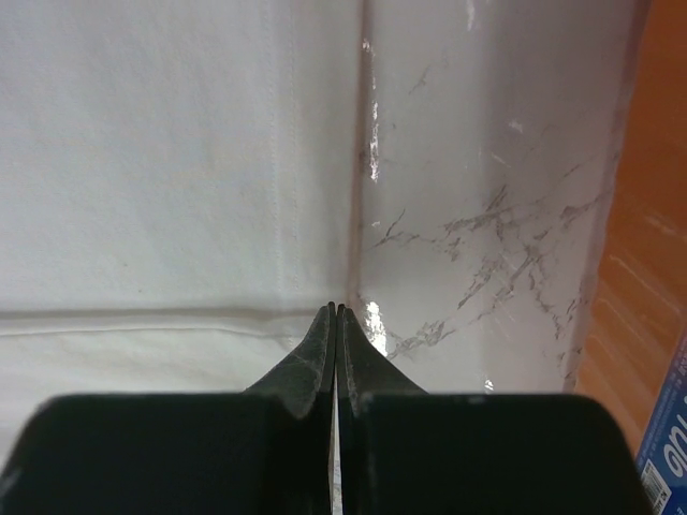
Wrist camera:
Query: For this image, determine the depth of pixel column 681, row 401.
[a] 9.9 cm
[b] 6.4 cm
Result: [a]
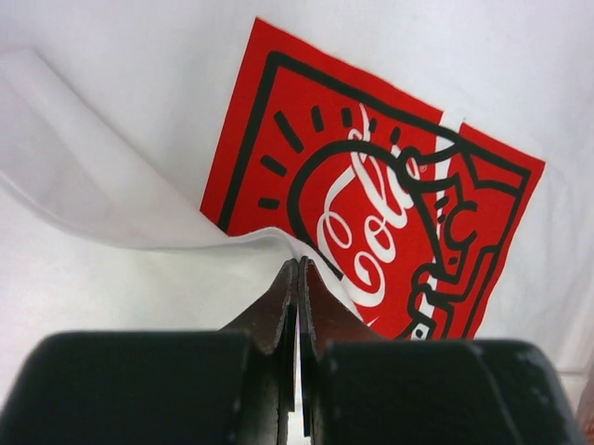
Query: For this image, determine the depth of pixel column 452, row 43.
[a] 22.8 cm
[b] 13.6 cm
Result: [a]
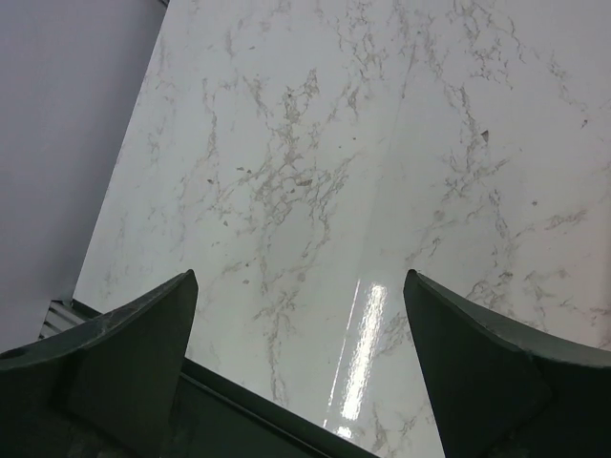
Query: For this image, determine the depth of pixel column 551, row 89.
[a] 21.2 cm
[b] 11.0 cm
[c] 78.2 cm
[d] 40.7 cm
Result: [d]
